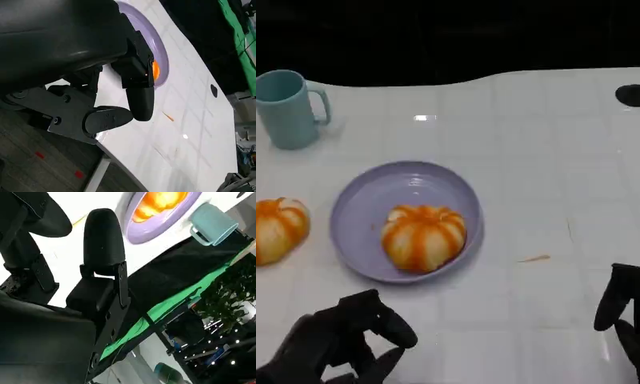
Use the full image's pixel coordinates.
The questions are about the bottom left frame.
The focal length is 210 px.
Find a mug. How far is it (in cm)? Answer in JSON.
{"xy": [211, 223], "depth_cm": 52.0}
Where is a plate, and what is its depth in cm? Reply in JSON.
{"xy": [142, 231], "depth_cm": 41.9}
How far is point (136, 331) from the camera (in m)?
0.970
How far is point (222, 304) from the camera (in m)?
4.034
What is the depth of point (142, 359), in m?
1.596
